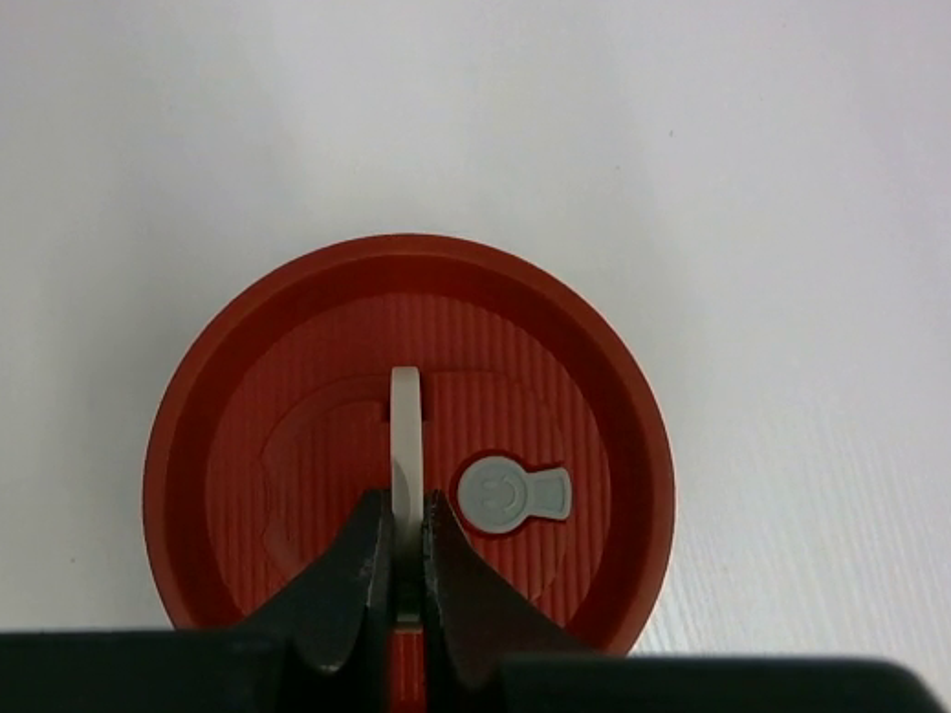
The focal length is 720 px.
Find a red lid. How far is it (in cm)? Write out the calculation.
Position in the image: (270, 438)
Edge pixels: (157, 421), (667, 452)
Apparent size = sqrt((667 - 157)^2 + (452 - 421)^2) = 511 px
Real size: about 10.9 cm
Distance from the camera = focal length * real size / apparent size = 720 * 10.9 / 511 = 15.4 cm
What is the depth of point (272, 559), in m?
0.161
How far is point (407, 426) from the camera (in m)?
0.141
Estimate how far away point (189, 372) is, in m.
0.156
